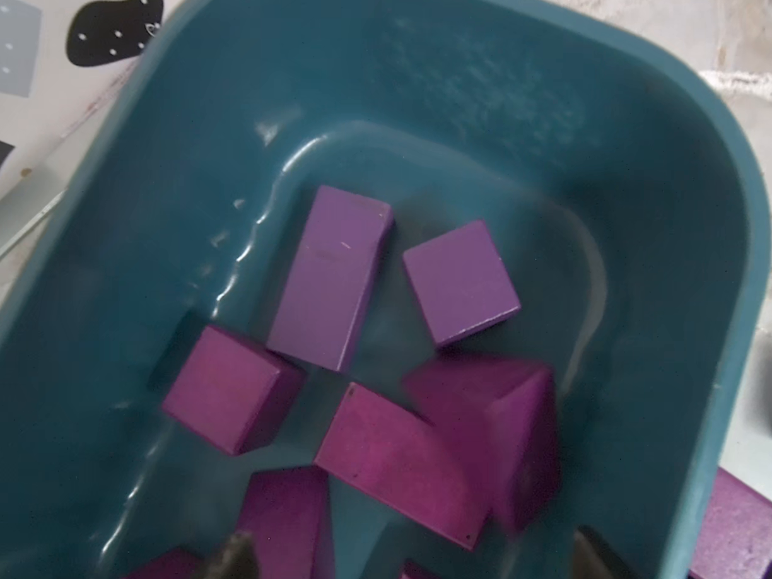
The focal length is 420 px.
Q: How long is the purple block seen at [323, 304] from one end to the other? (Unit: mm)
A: 57mm
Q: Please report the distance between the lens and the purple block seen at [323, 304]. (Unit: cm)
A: 14cm
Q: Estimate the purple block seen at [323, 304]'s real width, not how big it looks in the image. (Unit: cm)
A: 3cm
